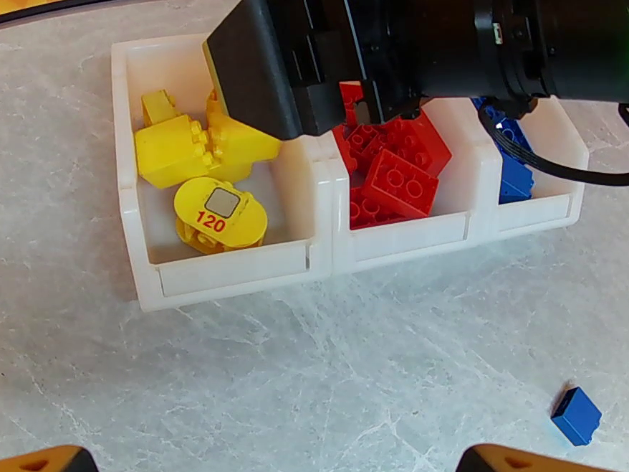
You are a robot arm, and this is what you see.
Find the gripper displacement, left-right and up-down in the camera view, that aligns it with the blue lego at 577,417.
right: 25.1 centimeters, down: 17.6 centimeters
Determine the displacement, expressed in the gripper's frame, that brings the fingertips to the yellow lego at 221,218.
left: 1.3 centimeters, down: 5.1 centimeters, forward: 21.7 centimeters
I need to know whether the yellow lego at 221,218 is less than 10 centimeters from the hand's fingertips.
no
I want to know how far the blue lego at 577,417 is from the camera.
28.6 centimeters
